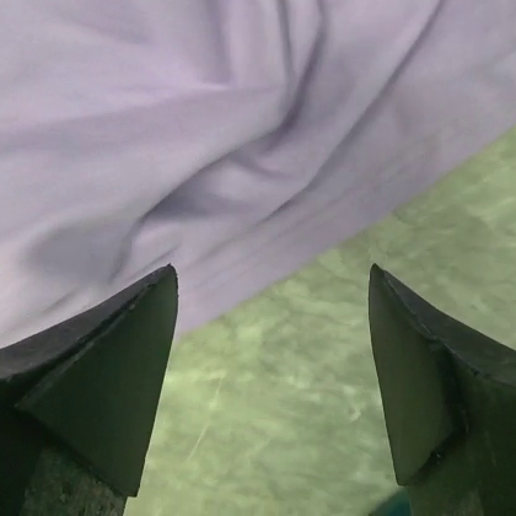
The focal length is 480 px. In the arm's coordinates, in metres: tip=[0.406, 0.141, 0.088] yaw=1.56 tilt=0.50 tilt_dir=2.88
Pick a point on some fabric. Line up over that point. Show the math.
Fabric: at (210, 101)
Going straight down, the gripper lands at: (254, 195)
Gap right in the image ≈ -0.016 m
Gap up in the image ≈ 0.042 m
Image right, in the arm's axes = (cos(yaw), sin(yaw)) = (cos(1.56), sin(1.56)) = (0.011, 1.000)
Image up, in the arm's axes = (-sin(yaw), cos(yaw)) = (-1.000, 0.011)
Move = gap right × image right + gap up × image up = -0.016 × (0.011, 1.000) + 0.042 × (-1.000, 0.011) = (-0.042, -0.016) m
Goal = tip + move = (0.406, 0.141) + (-0.042, -0.016) = (0.364, 0.125) m
Length of the move = √((-0.042)² + (-0.016)²) = 0.045 m
Already lined up (within 0.02 m)? 0.045 ≥ 0.02, so no
